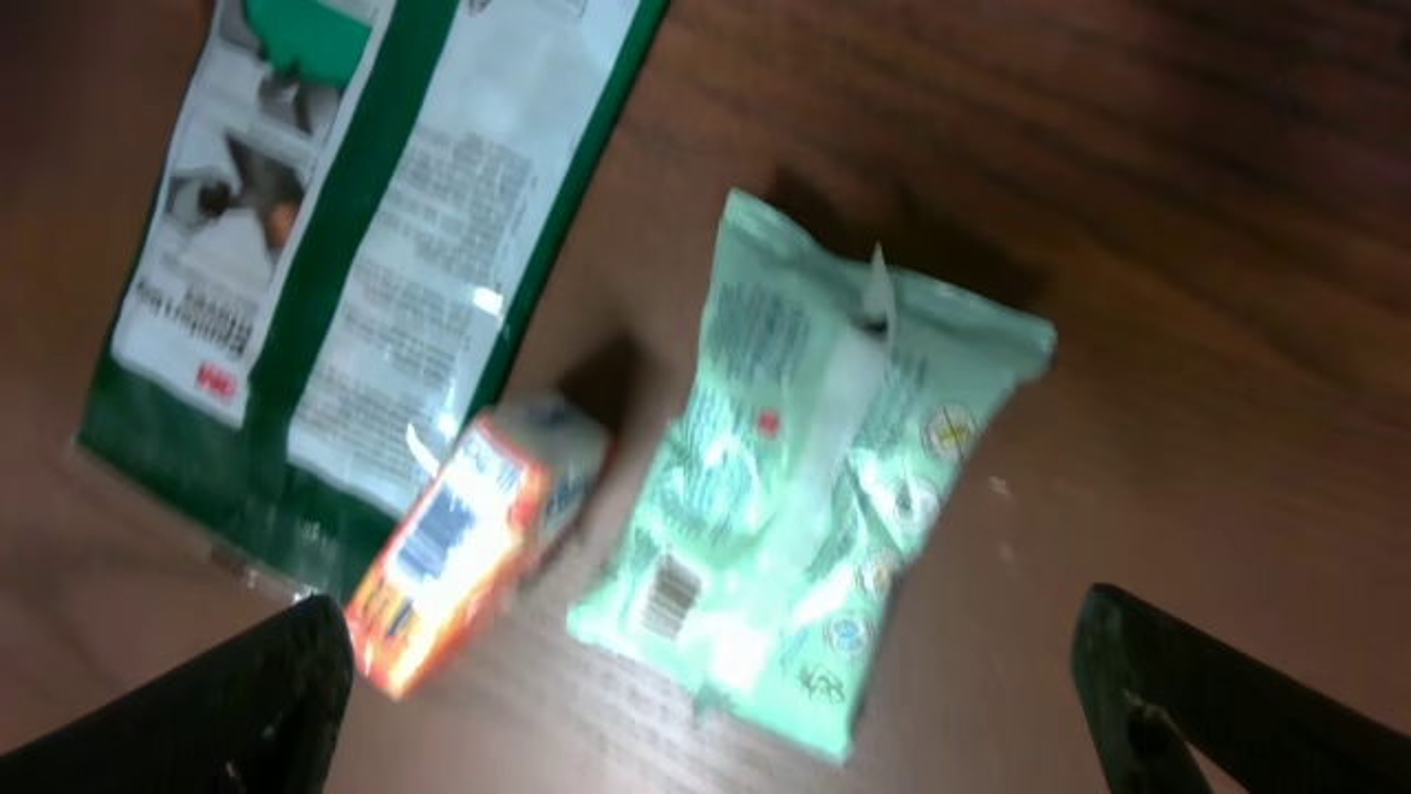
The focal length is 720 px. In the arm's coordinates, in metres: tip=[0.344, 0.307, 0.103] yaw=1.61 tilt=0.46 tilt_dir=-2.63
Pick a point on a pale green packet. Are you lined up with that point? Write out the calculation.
Pale green packet: at (816, 508)
Where the gripper would land: (776, 528)
Gap right in the image ≈ 0.010 m
Gap up in the image ≈ 0.006 m
Image right, in the arm's axes = (cos(yaw), sin(yaw)) = (cos(1.61), sin(1.61)) = (-0.039, 0.999)
Image up, in the arm's axes = (-sin(yaw), cos(yaw)) = (-0.999, -0.039)
Move = gap right · image right + gap up · image up = 0.010 · (-0.039, 0.999) + 0.006 · (-0.999, -0.039) = (-0.006, 0.010) m
New position = tip + move = (0.344, 0.307) + (-0.006, 0.010) = (0.338, 0.317) m
Distance to move = √((-0.006)² + 0.010²) = 0.012 m
Lined up (within 0.02 m)? 0.012 < 0.02, so yes
